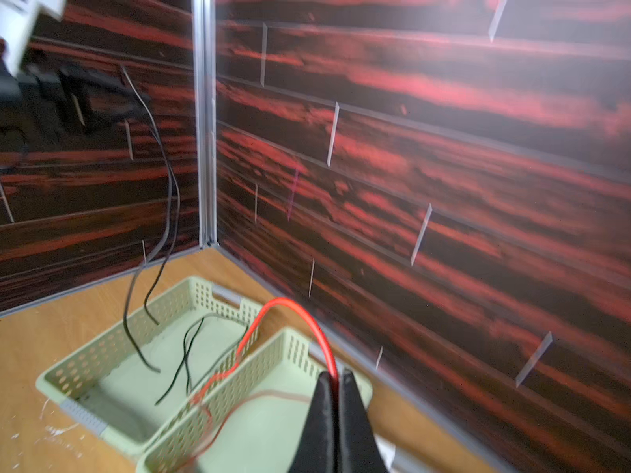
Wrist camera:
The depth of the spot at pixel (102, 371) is 50.0 cm.
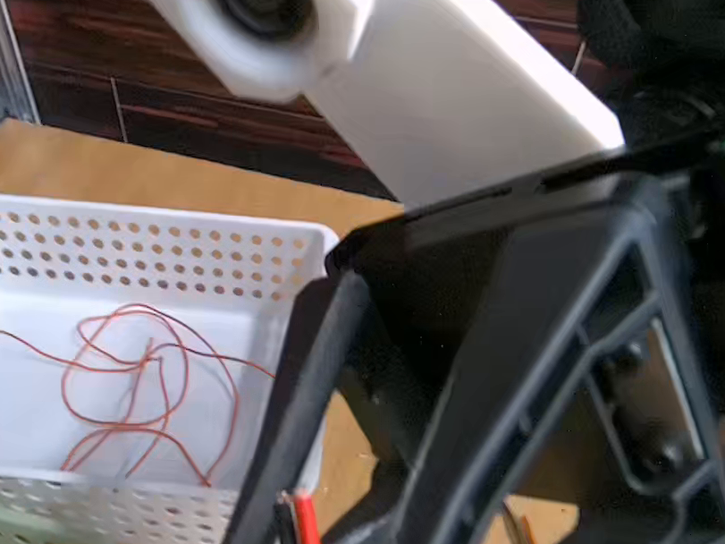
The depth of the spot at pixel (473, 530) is 8.8 cm.
